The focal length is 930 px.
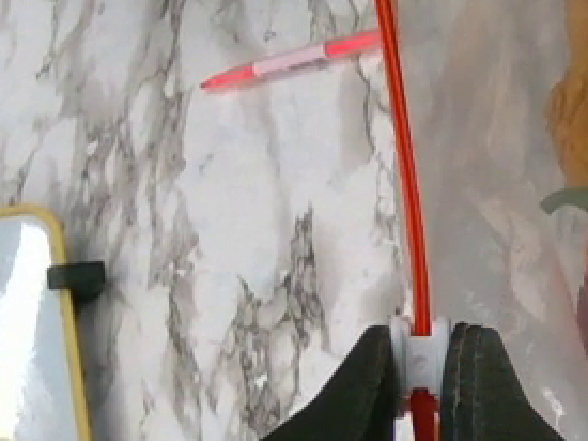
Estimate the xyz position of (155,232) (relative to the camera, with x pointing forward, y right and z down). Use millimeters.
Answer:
(556, -77, 7)

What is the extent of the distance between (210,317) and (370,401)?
41.2 centimetres

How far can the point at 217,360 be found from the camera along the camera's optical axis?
1.666 ft

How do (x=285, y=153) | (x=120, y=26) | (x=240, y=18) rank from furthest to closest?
(x=120, y=26)
(x=240, y=18)
(x=285, y=153)

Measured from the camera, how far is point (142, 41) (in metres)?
0.590

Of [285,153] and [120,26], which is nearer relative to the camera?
[285,153]

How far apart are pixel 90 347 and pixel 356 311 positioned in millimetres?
196

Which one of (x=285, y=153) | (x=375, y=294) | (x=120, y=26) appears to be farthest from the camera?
(x=120, y=26)

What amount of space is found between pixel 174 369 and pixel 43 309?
0.271 feet

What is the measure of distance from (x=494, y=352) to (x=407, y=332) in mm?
18

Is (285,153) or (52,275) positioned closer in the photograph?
(285,153)

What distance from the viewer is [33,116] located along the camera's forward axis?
65.3 cm

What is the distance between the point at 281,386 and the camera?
0.475 m

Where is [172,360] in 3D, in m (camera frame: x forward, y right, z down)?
(0.531, -0.065, 0.077)

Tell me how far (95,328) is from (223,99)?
6.22 inches

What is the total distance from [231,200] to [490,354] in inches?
15.66

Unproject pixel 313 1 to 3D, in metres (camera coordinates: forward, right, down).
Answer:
(0.500, 0.012, -0.116)

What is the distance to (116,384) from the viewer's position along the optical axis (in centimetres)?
55.8

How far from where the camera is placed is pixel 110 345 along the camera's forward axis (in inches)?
22.28

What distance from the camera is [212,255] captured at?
0.521 metres

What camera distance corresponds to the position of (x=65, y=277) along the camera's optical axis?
0.551m

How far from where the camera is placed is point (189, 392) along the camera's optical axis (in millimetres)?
517
